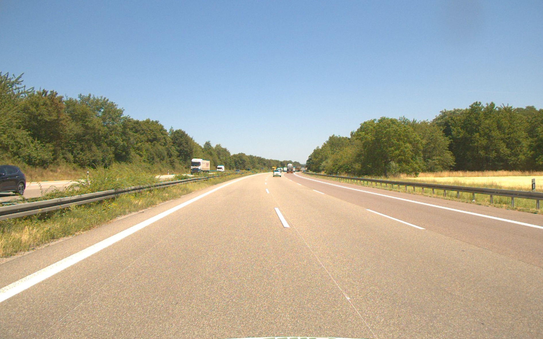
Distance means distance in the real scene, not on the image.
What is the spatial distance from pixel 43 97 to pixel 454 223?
200 ft

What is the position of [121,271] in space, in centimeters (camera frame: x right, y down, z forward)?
(-226, 147, 703)

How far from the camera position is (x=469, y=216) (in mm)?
16521

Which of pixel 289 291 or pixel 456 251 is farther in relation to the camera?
pixel 456 251

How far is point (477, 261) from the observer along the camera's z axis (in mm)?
8074

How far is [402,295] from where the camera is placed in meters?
5.81

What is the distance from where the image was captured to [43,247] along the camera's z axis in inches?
359

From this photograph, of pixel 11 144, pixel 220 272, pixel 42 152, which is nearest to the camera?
pixel 220 272

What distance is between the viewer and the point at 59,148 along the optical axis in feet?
227

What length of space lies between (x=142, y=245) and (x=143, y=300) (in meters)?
3.92

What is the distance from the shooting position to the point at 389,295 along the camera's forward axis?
19.2ft

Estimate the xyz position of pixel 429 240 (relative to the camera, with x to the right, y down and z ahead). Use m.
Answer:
(3.63, 1.56, 10.63)

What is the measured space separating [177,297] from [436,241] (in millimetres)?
6726

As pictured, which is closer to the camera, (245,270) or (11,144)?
(245,270)

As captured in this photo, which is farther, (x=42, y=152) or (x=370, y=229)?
(x=42, y=152)

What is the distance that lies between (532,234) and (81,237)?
11.1m

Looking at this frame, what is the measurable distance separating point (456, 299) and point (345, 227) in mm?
7297

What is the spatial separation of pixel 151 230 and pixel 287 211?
22.2ft

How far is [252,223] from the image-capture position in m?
13.3

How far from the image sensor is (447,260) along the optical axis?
326 inches

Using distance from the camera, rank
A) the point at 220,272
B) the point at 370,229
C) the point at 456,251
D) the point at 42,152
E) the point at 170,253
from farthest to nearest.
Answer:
1. the point at 42,152
2. the point at 370,229
3. the point at 456,251
4. the point at 170,253
5. the point at 220,272

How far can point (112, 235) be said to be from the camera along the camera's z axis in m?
10.6

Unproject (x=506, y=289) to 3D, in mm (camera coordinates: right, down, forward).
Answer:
(3166, 1546, 6218)
